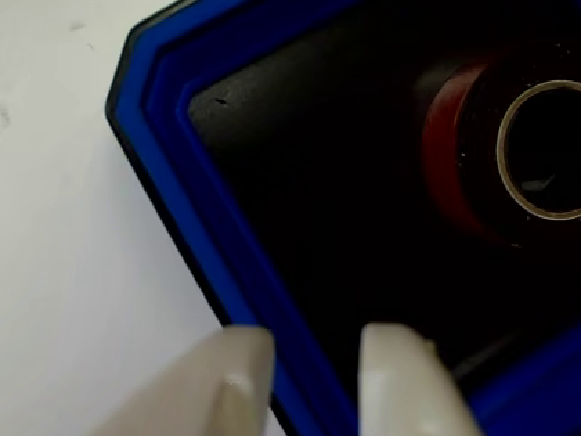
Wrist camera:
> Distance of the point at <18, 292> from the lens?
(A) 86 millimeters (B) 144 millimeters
B
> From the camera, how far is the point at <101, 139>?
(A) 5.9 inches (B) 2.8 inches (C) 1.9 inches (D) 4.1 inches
A
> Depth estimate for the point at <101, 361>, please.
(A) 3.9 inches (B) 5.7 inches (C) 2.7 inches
B
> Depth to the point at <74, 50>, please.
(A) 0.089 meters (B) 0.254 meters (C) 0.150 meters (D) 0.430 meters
C
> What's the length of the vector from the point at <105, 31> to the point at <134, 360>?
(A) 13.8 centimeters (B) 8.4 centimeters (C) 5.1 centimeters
A
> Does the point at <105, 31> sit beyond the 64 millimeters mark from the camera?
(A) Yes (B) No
A
